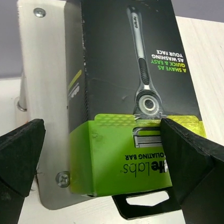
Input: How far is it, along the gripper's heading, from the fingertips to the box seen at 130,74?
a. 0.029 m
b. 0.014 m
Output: a. 0.029 m
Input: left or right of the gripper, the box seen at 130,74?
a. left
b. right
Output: b. right
